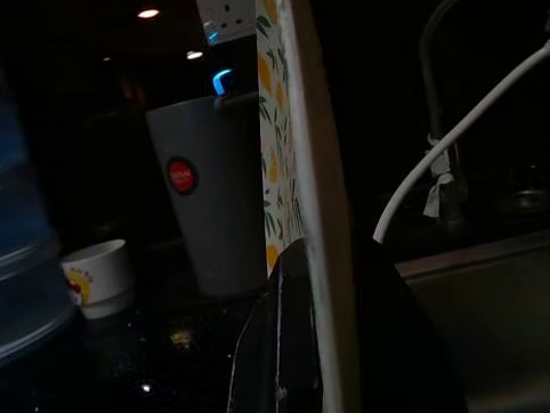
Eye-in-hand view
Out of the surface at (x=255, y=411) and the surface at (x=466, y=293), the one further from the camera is the surface at (x=466, y=293).
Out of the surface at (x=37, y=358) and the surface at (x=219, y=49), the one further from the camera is the surface at (x=219, y=49).
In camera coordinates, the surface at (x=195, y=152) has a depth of 52.4 centimeters.
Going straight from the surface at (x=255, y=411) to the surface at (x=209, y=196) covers 48.1 centimeters.
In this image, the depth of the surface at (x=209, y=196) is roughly 53.7 centimeters.
